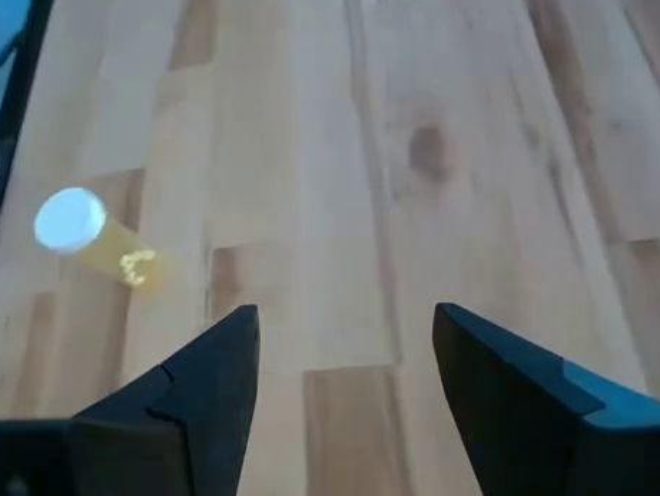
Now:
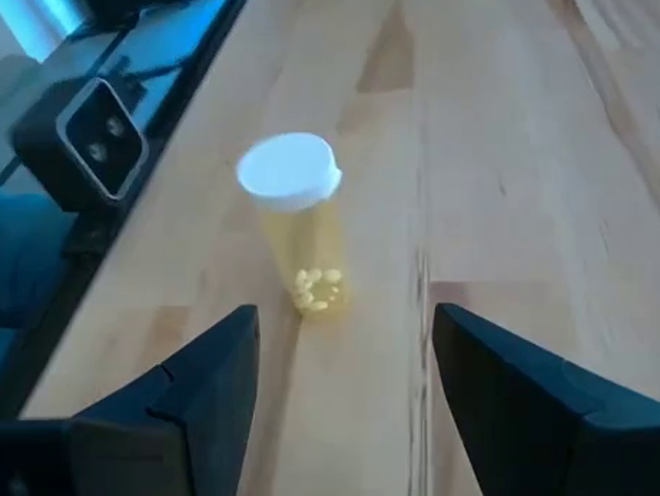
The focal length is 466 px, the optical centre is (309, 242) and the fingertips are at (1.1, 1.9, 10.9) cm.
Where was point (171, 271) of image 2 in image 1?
[38, 264]
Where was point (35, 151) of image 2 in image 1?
out of view
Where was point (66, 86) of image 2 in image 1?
out of view
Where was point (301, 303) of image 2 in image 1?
[127, 279]
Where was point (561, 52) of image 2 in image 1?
[330, 9]
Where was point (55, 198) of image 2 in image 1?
out of view
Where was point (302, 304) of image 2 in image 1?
[128, 280]
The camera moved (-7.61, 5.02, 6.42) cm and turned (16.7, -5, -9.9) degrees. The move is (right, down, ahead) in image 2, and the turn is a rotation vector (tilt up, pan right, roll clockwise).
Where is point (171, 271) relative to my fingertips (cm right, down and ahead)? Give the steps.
Match in image 1: (38, 264)
Lens distortion: small
Corrected for the turn = (38, 264) rotated by (-16.7, 5, 9.9) degrees = (69, 356)
Shift in x = 69 - 171 = -102 px
Pixels from centre = 69 - 309 = -240 px
Depth = (focal length * move right - pixels from centre * move ahead) / shift = (466 * (-7.61) - (-240) * 6.42) / (-102) = (-3546.26 - (-1540.8)) / (-102) = -2005.46 / (-102) = 19.7 cm
Right of the camera = (x - centre x) * depth / focal length = (171 - 309) * 19.7 / 466 = -5.8 cm
Down from the camera = (y - centre y) * depth / focal length = (271 - 242) * 19.7 / 466 = 1.2 cm
Offset = (right, down, depth) - fingertips = (-5.8, 1.2, 19.7) - (1.1, 1.9, 10.9) = (-6.9, -0.7, 8.8) cm
Would closing now pinch that exact spot? no
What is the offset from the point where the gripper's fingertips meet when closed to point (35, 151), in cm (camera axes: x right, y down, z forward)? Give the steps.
Match in image 1: out of view, so can't triangulate
Depth by eye ~ 18.5 cm
Right of the camera = (x - centre x) * depth / focal length = (35 - 309) * 18.5 / 466 = -10.9 cm
Down from the camera = (y - centre y) * depth / focal length = (151 - 242) * 18.5 / 466 = -3.6 cm
Offset = (right, down, depth) - fingertips = (-10.9, -3.6, 18.5) - (1.1, 1.9, 10.9) = (-12.0, -5.5, 7.6) cm
Would closing now pinch that exact spot? no
